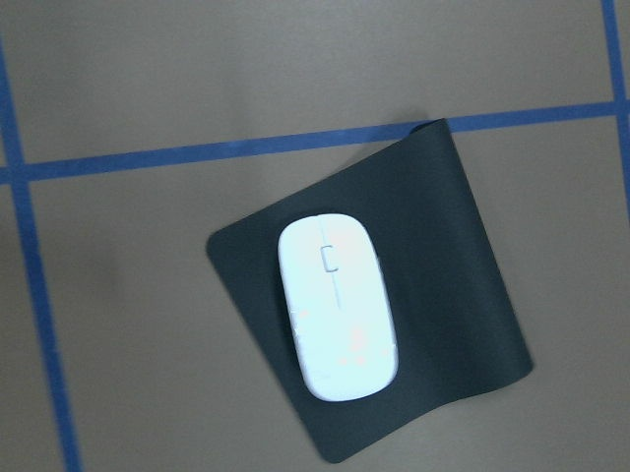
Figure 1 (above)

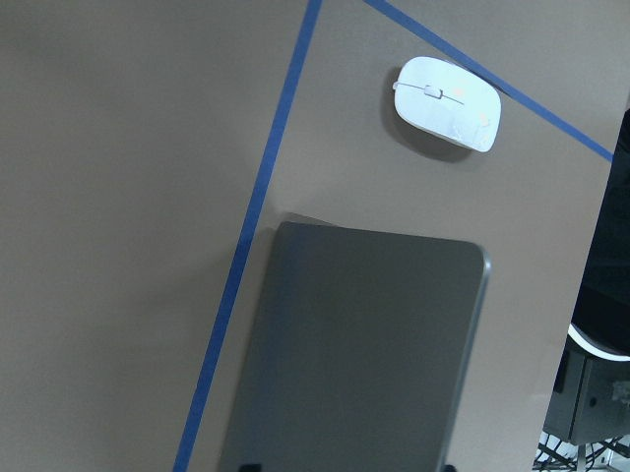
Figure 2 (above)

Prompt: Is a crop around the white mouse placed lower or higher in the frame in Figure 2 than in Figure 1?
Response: Higher

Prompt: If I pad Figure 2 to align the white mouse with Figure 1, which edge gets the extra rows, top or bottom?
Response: Top

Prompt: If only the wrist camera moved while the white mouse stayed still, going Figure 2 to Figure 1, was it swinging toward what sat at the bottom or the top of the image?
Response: The top

